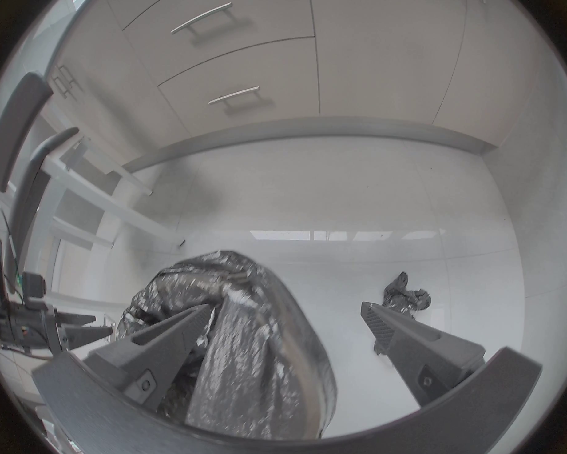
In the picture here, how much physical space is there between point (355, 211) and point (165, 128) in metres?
0.705

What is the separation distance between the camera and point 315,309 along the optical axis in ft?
1.051

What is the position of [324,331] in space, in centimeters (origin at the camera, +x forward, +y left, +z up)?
(29.8, -8.7, -22.4)

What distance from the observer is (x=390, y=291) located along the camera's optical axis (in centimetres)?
28.3

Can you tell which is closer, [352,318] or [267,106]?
[352,318]

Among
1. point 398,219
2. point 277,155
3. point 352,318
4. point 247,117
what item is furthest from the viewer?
point 277,155

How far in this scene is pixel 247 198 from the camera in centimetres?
46.9

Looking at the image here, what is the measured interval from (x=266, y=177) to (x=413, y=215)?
0.445 metres

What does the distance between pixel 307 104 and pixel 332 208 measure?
307mm

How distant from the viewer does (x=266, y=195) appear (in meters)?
0.461

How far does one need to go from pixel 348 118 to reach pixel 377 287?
50.1cm

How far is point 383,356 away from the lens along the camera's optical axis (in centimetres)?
25.1

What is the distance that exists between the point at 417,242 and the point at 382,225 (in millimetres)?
104

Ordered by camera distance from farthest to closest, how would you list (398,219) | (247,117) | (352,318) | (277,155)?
(277,155) > (247,117) > (398,219) > (352,318)

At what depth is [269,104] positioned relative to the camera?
1.275 feet

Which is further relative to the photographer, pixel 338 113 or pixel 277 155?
pixel 277 155

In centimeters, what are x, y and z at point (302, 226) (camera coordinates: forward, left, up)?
(40.3, -4.9, 0.2)

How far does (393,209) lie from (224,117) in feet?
1.886

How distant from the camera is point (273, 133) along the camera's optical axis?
1.763ft

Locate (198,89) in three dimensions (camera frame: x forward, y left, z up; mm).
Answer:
(332, 245, 394)

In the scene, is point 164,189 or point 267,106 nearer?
point 267,106

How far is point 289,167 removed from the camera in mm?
490

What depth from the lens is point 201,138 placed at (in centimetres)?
55.1
